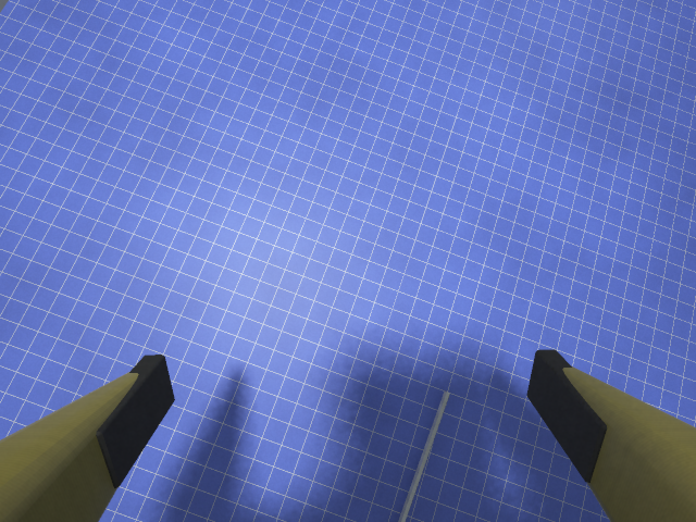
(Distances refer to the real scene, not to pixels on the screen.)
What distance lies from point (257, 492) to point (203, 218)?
12.8cm

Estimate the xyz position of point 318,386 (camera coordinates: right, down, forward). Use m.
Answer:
(-0.014, 0.058, 0.162)

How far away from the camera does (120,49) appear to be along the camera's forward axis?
0.611ft

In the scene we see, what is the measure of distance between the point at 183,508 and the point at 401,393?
10.6 centimetres

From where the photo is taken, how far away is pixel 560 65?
0.204 m

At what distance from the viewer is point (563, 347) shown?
0.174 metres

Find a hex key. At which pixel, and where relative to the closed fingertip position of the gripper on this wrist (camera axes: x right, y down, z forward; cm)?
(424, 457), offset (3.4, 5.6, 5.7)

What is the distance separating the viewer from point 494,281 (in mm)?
177

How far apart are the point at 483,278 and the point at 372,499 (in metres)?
0.115

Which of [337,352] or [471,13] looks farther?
[471,13]

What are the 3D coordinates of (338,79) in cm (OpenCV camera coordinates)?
(-0.5, -10.0, 19.2)

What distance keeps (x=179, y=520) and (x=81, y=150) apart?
7.04 inches

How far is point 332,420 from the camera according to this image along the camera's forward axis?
16.0 cm

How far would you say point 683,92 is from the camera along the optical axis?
0.677 ft

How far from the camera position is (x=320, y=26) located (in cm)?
19.7

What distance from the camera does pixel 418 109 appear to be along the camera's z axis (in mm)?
192

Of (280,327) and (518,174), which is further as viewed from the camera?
(518,174)

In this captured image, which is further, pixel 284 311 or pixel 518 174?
pixel 518 174
